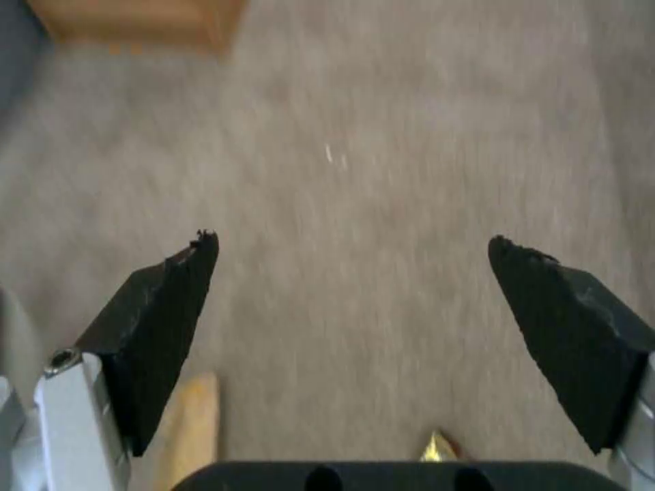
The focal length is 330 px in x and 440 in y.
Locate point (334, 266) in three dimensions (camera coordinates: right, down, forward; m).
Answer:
(0.009, 0.021, 0.485)

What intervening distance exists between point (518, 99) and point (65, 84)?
89.4 cm

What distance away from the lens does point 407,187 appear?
0.521 m

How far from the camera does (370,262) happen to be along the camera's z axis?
0.482 metres

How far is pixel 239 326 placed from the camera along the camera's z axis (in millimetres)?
467

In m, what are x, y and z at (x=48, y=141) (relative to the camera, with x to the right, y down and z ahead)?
(-0.544, -0.153, 0.642)

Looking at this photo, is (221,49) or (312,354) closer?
(312,354)

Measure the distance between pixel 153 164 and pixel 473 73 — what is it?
1.925 ft

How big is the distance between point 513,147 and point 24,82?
95.3cm

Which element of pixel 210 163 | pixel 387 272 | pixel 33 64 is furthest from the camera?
pixel 33 64

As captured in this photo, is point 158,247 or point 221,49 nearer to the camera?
point 158,247

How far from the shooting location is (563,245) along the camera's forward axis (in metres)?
0.462

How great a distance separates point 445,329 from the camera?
436 millimetres

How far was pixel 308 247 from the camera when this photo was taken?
501 millimetres

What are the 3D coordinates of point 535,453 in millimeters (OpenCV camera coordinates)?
(233, 175, 374)

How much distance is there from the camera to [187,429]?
1.257 ft

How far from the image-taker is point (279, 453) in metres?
0.401

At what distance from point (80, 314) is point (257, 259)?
273 mm

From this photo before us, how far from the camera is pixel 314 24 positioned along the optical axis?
691 mm

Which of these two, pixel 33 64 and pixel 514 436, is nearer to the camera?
pixel 514 436

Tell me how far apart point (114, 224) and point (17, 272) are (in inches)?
6.24

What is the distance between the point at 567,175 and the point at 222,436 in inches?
22.25

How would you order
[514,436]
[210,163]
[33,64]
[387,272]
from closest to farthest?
[514,436] < [387,272] < [210,163] < [33,64]
